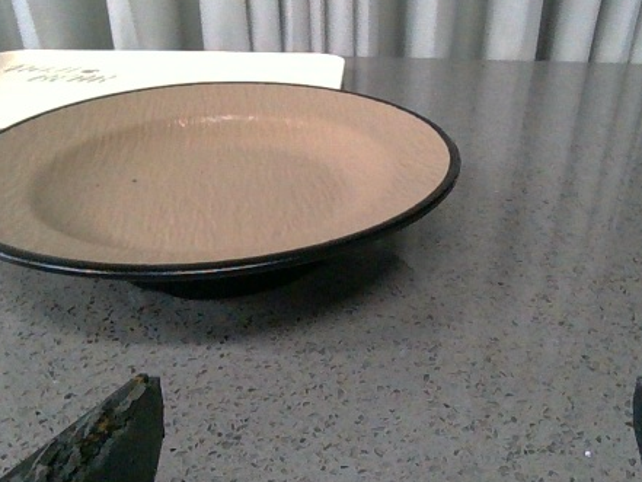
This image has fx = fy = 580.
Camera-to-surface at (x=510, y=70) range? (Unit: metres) 0.658m
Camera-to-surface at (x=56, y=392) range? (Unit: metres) 0.199m
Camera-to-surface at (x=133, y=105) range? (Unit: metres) 0.338m
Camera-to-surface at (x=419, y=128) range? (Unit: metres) 0.301m
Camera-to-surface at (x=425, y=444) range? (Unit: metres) 0.175m
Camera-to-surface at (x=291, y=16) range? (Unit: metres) 0.676m
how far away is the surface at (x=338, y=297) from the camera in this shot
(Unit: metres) 0.248m
